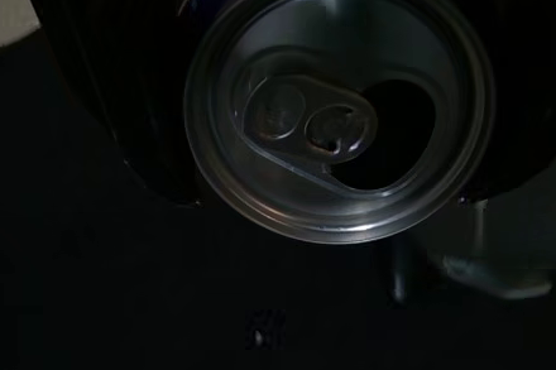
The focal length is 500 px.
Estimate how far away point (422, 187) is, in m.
0.091
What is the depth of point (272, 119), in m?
0.080
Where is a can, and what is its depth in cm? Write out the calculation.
Pixel: (340, 97)
Opposite edges: (185, 94), (493, 94)
Size in pixels = 493 - 185 = 308 px
True size ≈ 4.8 cm
Depth = focal length * true size / size in pixels = 500 * 4.8 / 308 = 7.8 cm
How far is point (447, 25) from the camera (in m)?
0.072
